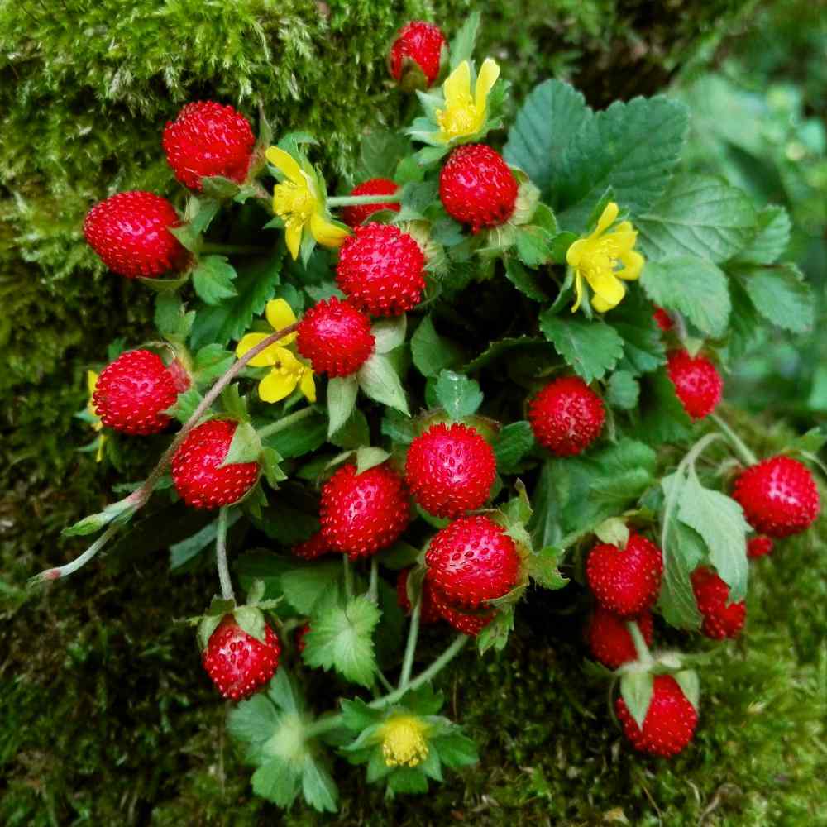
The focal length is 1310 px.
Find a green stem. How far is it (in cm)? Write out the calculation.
Location: (397, 692)
Endpoints: (306, 737), (470, 639)
Span in the image = √((470 - 306)² + (737 - 639)²) = 191 px
Real span ≈ 2.5 cm
Depth = focal length × real span / span in the image = 1310 × 2.5 / 191 = 17.1 cm
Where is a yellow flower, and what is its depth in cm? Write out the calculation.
Location: (302, 205)
Endpoints: (272, 146), (326, 246)
Span in the image = √((326 - 272)² + (246 - 146)²) = 114 px
Real span ≈ 1.4 cm
Depth = focal length × real span / span in the image = 1310 × 1.4 / 114 = 16.1 cm
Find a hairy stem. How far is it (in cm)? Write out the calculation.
Location: (223, 556)
Endpoints: (221, 509), (226, 599)
Span in the image = √((226 - 221)² + (599 - 509)²) = 90 px
Real span ≈ 1.1 cm
Depth = focal length × real span / span in the image = 1310 × 1.1 / 90 = 16.0 cm
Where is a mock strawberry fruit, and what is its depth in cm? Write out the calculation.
Location: (136, 235)
Endpoints: (87, 212), (188, 260)
Span in the image = √((188 - 87)² + (260 - 212)²) = 112 px
Real span ≈ 1.4 cm
Depth = focal length × real span / span in the image = 1310 × 1.4 / 112 = 16.4 cm
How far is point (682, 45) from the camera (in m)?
0.238
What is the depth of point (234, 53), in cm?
17.5
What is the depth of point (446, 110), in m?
0.170
